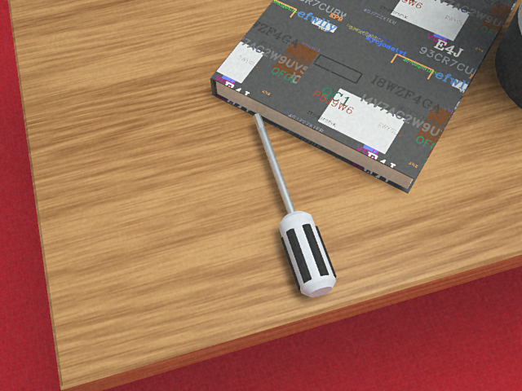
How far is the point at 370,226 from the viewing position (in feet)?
1.086

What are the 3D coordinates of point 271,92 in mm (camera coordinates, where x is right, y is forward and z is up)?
(6, 352, 61)

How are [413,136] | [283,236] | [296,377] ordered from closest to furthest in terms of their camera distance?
[283,236] < [413,136] < [296,377]

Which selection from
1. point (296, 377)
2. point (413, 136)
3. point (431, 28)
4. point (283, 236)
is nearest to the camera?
point (283, 236)

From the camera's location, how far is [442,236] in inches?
12.91

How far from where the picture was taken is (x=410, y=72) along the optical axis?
35.7 centimetres

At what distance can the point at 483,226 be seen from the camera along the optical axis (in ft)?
1.083

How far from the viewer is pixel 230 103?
0.369 metres

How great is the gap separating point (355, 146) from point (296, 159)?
3.7cm

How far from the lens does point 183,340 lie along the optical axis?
11.96 inches

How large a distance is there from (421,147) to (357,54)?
0.073 metres

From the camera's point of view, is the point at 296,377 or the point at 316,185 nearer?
the point at 316,185

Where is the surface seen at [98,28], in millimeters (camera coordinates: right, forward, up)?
(-109, 399, 112)

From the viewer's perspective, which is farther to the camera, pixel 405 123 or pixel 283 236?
pixel 405 123

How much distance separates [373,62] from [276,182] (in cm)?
9.9

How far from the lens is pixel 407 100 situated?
34.8 centimetres

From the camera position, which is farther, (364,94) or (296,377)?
(296,377)

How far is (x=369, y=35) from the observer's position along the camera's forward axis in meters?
0.370

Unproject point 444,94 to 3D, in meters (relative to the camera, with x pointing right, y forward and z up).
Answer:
(0.107, 0.349, 0.059)

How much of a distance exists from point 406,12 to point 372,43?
3.4 cm

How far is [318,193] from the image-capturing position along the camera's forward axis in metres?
0.341

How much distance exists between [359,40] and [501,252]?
0.496 ft

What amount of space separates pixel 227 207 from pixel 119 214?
6.1cm
